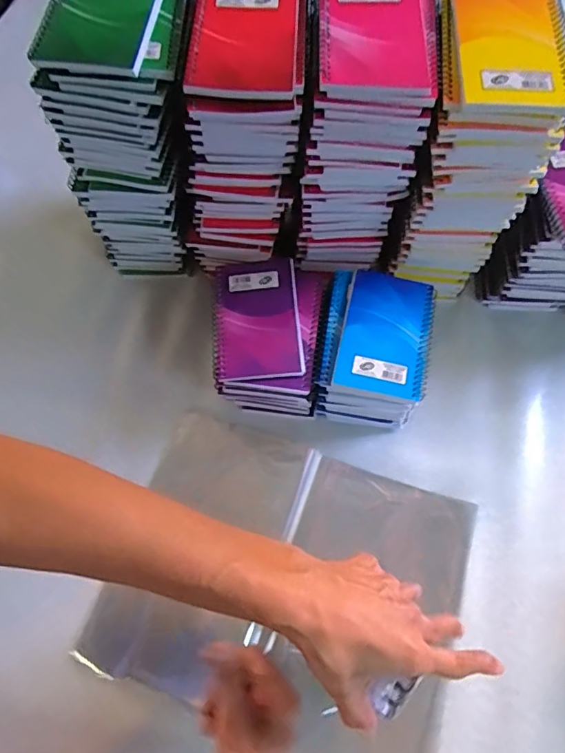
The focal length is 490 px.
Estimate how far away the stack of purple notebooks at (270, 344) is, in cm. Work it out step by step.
Endpoints: (274, 258), (274, 414)
True span: about 16.7 cm
Span in pixels = 414 - 258 = 156 px
Distance from the camera = focal length * true span / span in pixels = 490 * 16.7 / 156 = 52.5 cm
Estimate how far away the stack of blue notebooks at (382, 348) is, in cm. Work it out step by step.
Endpoints: (385, 274), (365, 424)
True span: about 16.0 cm
Span in pixels = sqrt((385 - 365)^2 + (424 - 274)^2) = 151 px
Distance from the camera = focal length * true span / span in pixels = 490 * 16.0 / 151 = 51.9 cm
